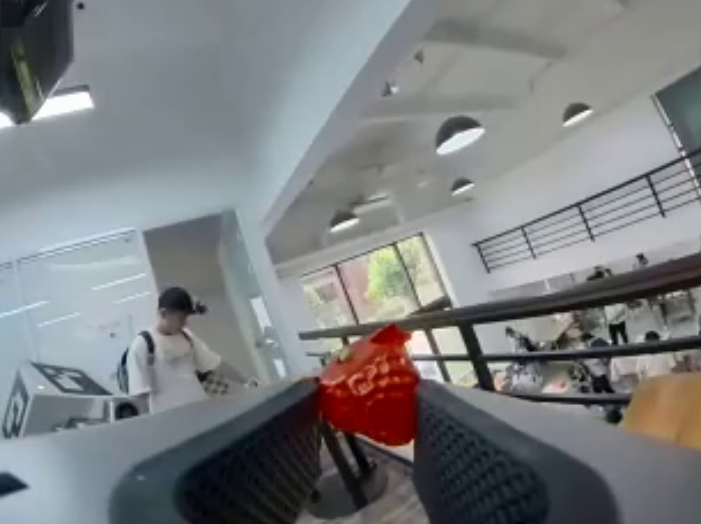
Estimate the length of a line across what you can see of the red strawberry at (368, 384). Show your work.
Physical size ≈ 3.5 cm
Edge pixels: (368, 338), (368, 440)
Apparent size = 440 - 338 = 102 px
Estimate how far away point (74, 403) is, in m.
0.194
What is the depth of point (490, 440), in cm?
7.2
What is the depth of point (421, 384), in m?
0.105
